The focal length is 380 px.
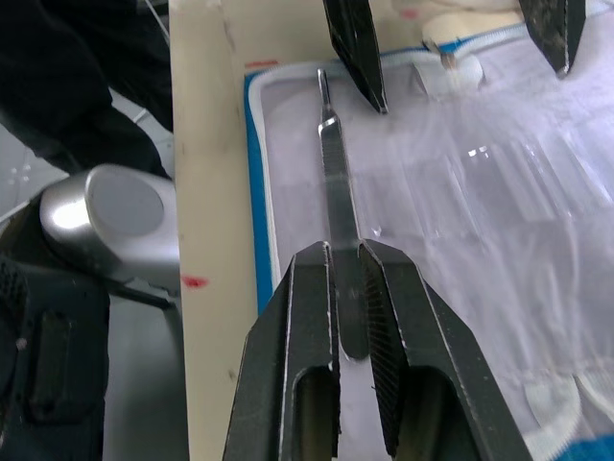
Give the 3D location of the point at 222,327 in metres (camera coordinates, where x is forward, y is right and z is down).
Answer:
(0.116, -0.026, 0.032)

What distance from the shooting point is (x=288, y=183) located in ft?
0.433

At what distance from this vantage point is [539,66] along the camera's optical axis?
146 mm

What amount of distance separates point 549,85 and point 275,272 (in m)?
0.125

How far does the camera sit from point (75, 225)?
0.259m

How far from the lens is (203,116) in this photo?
0.522ft

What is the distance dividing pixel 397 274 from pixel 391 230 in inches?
1.75

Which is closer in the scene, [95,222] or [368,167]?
[368,167]

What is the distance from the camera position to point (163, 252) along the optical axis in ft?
0.971

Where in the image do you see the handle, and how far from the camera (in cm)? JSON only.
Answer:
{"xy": [338, 191], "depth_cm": 12.9}

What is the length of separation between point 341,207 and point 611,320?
8.3 centimetres

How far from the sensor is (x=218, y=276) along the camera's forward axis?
12.4 centimetres

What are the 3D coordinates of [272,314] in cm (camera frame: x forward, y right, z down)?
(6.7, -0.6, 1.6)

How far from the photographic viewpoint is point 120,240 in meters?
0.270

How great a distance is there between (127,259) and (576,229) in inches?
10.59

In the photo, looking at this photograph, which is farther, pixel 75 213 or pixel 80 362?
pixel 75 213

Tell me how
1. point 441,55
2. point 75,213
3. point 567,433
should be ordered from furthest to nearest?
point 75,213 > point 441,55 > point 567,433

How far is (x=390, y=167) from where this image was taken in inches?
5.19
